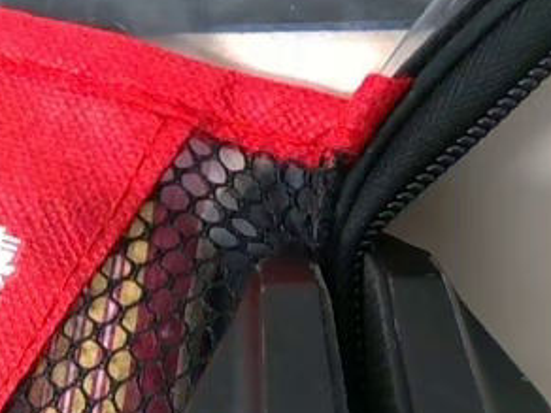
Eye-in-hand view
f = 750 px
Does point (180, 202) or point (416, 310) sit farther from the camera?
It would be point (180, 202).
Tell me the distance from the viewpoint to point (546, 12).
Point (546, 12) sits about 0.079m away.
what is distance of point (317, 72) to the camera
Looks like 0.109m.
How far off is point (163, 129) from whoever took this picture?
Roughly 0.105m.
